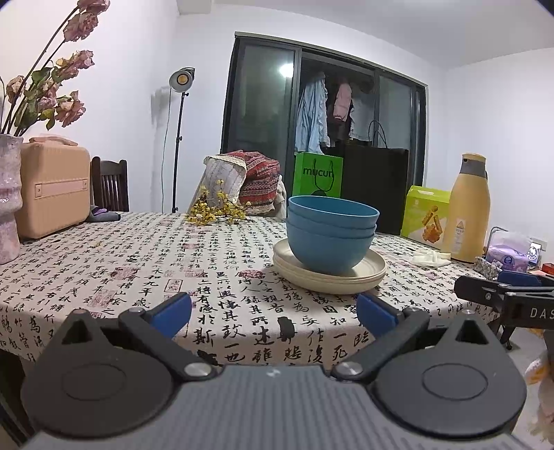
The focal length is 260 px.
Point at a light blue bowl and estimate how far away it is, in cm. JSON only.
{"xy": [297, 221], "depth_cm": 39.3}
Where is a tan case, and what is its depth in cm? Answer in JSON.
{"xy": [68, 171], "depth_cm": 55.0}
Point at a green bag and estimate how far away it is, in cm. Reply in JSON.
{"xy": [318, 174], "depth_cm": 99.9}
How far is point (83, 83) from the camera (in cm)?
75.0
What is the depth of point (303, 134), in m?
3.126
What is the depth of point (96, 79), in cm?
85.0
